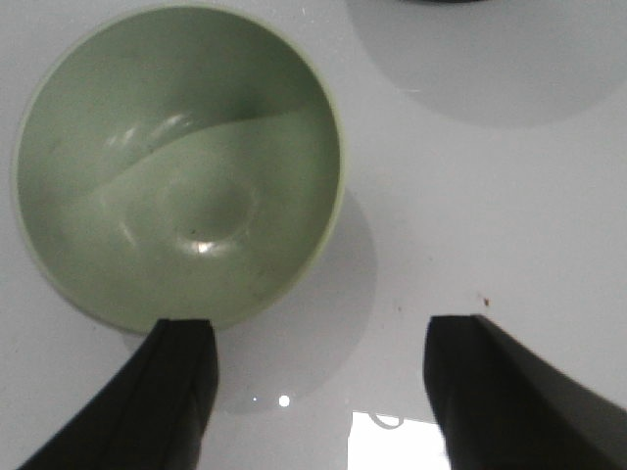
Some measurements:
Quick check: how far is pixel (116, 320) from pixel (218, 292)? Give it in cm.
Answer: 5.6 cm
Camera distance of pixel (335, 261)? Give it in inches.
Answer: 9.9 in
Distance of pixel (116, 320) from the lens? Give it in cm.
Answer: 20.0 cm
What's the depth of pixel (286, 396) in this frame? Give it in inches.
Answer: 9.5 in
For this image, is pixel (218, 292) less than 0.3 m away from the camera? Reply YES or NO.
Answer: YES
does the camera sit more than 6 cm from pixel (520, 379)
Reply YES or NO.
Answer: YES
